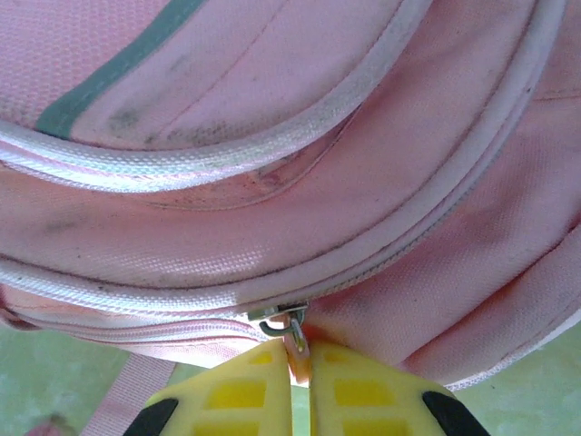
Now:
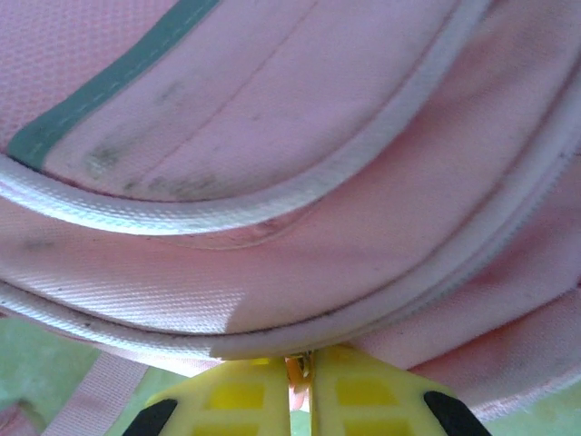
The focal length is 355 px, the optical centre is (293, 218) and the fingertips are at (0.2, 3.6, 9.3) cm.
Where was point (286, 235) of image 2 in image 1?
[291, 188]
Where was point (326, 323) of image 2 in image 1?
[337, 255]
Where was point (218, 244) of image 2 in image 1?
[229, 204]
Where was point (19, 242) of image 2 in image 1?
[41, 226]
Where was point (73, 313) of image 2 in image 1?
[88, 280]
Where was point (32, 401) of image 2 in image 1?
[63, 415]
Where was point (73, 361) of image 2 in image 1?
[100, 372]
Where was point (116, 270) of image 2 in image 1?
[134, 235]
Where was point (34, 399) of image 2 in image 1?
[66, 413]
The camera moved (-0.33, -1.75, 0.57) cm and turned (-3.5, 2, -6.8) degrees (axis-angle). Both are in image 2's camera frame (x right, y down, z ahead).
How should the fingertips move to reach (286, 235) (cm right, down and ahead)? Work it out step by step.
In image 1: (291, 188)
Lens distortion: small
Corrected for the turn = (291, 188) rotated by (3.5, -2, 6.8) degrees = (283, 165)
Disparity in y = 165 - 235 = -70 px
Pixels from centre = 165 - 218 = -53 px
Depth = (focal length · move down - pixels from centre · move ahead) / disparity = (355 · (-1.75) - (-53) · 0.57) / (-70) = (-621.25 - (-30.21)) / (-70) = -591.04 / (-70) = 8.4 cm
Right of the camera = (x - centre x) · depth / focal length = (286 - 293) · 8.4 / 355 = -0.2 cm
Down from the camera = (y - centre y) · depth / focal length = (235 - 218) · 8.4 / 355 = 0.4 cm
Offset = (right, down, depth) - fingertips = (-0.2, 0.4, 8.4) - (0.2, 3.6, 9.3) = (-0.4, -3.2, -0.9) cm
Is that point where the fingertips would close? no
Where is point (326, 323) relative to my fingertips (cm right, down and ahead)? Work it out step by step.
In image 1: (337, 255)
Lens distortion: small
Corrected for the turn = (337, 255) rotated by (3.5, -2, 6.8) degrees = (321, 237)
Disparity in y = 237 - 323 = -86 px
Pixels from centre = 237 - 218 = 19 px
Depth = (focal length · move down - pixels from centre · move ahead) / disparity = (355 · (-1.75) - 19 · 0.57) / (-86) = (-621.25 - 10.83) / (-86) = -632.08 / (-86) = 7.3 cm
Right of the camera = (x - centre x) · depth / focal length = (326 - 293) · 7.3 / 355 = 0.7 cm
Down from the camera = (y - centre y) · depth / focal length = (323 - 218) · 7.3 / 355 = 2.2 cm
Offset = (right, down, depth) - fingertips = (0.7, 2.2, 7.3) - (0.2, 3.6, 9.3) = (0.5, -1.4, -2.0) cm
Is that point where the fingertips would close? no
